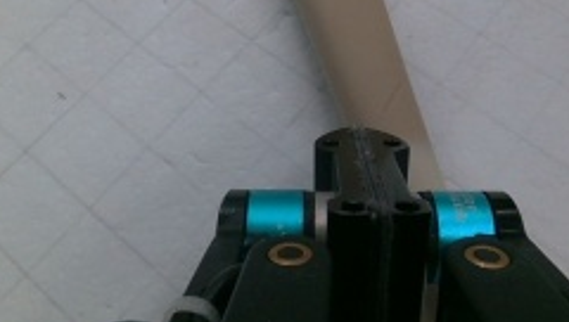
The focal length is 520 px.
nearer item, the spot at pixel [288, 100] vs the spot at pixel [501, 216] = the spot at pixel [501, 216]
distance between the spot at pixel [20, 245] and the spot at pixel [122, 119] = 4 cm
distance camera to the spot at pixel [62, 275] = 12 cm
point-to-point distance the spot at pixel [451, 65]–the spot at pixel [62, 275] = 11 cm
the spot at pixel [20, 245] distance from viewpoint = 12 cm
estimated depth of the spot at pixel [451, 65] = 13 cm
